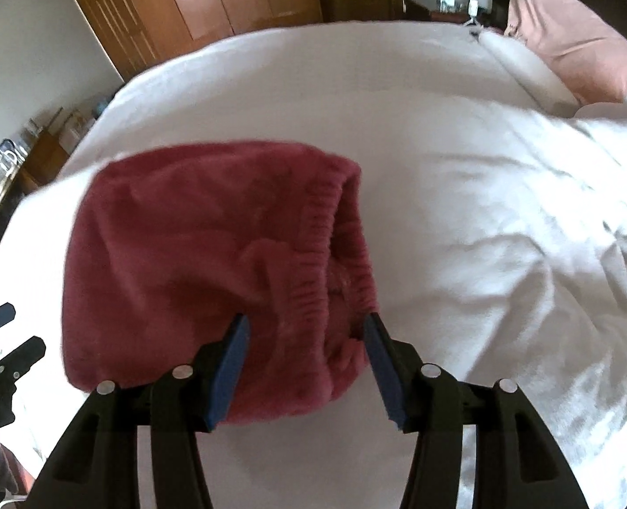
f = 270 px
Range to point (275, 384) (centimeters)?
14.8cm
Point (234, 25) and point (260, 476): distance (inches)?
109.3in
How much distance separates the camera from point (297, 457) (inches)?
7.1in
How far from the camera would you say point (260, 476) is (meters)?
0.176m
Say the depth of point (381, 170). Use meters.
0.262m
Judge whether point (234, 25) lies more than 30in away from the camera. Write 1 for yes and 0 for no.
1
